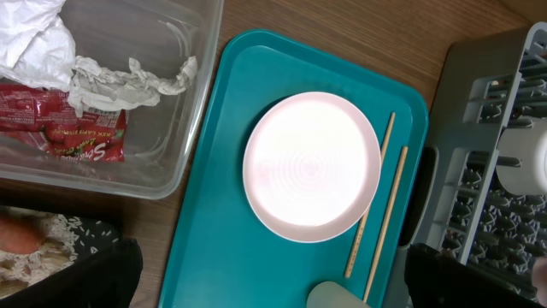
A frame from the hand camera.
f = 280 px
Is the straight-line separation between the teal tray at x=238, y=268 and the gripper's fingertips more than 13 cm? Yes.
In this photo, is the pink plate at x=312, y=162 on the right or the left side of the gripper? right
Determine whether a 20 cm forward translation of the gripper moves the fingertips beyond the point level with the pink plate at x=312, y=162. No.
